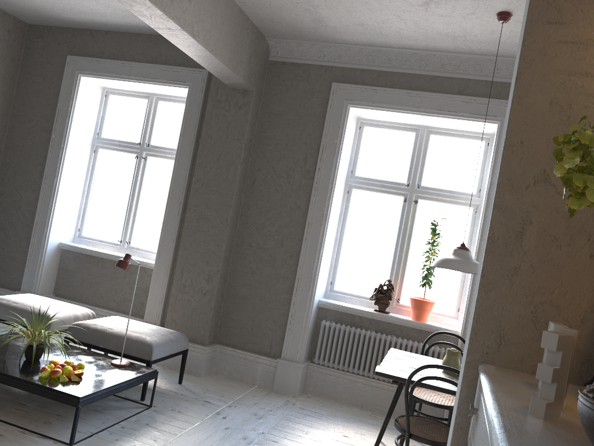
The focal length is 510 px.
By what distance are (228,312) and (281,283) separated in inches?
24.4

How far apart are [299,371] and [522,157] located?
3.90 meters

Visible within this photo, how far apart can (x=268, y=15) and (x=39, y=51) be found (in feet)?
10.2

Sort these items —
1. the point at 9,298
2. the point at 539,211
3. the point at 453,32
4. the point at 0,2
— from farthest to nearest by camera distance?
the point at 0,2 > the point at 9,298 > the point at 453,32 > the point at 539,211

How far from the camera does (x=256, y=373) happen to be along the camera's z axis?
4.91m

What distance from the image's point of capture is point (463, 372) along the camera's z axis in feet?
4.09

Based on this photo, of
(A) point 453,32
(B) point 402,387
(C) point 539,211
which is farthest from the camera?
(A) point 453,32

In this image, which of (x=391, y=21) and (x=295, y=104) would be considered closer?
(x=391, y=21)

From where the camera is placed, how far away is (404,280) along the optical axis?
5022 mm

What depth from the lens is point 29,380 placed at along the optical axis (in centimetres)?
323

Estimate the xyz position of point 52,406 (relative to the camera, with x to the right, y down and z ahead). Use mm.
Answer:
(-1865, 1284, 3592)

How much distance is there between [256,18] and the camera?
4.56m

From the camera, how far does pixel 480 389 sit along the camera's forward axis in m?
1.14

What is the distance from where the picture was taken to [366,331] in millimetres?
4826

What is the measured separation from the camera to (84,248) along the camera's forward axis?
18.7ft

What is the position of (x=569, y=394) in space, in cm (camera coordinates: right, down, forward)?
(52, 35, 106)

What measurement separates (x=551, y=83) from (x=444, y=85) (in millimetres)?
3587

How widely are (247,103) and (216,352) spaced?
2424 millimetres

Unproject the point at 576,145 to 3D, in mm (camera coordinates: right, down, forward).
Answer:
(345, -104, 688)

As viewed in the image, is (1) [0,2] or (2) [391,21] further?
(1) [0,2]

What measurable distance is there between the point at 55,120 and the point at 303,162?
2.92 meters

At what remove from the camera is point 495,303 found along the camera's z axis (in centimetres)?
123

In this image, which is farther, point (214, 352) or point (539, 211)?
point (214, 352)
